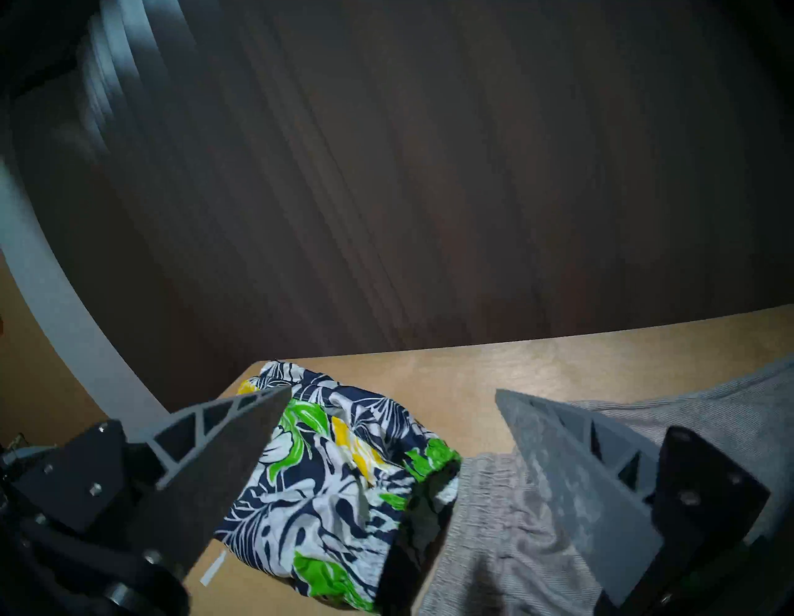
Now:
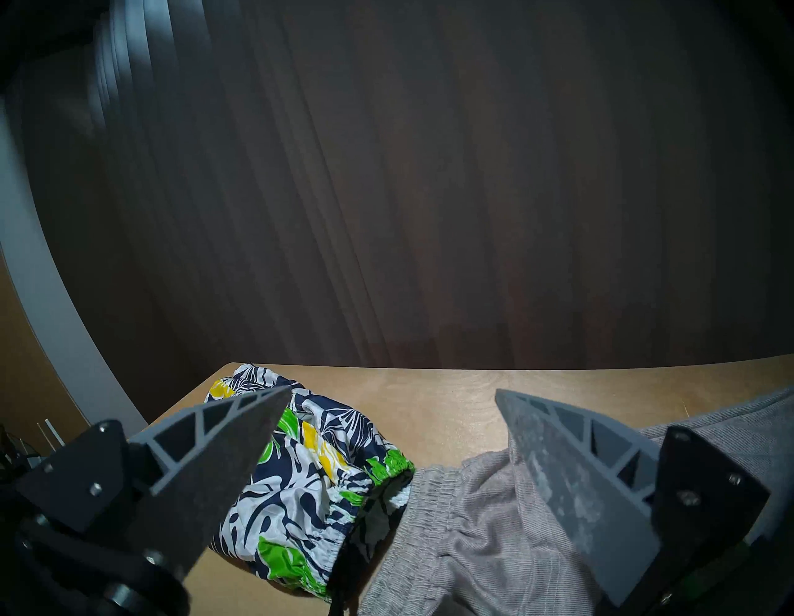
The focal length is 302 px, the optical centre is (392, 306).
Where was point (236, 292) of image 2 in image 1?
[259, 292]
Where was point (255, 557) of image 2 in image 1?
[292, 574]
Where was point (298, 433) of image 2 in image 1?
[329, 430]
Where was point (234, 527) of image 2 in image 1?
[266, 541]
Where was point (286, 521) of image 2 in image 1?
[321, 532]
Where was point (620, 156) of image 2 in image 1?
[640, 97]
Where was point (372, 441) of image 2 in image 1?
[410, 431]
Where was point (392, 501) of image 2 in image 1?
[440, 496]
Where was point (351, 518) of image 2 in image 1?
[395, 524]
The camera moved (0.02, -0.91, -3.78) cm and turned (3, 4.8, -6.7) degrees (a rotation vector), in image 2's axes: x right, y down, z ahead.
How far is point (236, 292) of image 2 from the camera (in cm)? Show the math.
Same point in image 1: (259, 292)
Lens distortion: small
With the camera's turn undone = (259, 292) rotated by (-3, -4.8, 6.7) degrees = (230, 290)
Shift in x = 230 - 236 = -6 px, too small to triangulate
Depth ≈ 145.2 cm
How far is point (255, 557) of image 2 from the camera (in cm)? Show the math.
Same point in image 1: (292, 574)
Lens distortion: too large to triangulate
Depth ≈ 20.6 cm
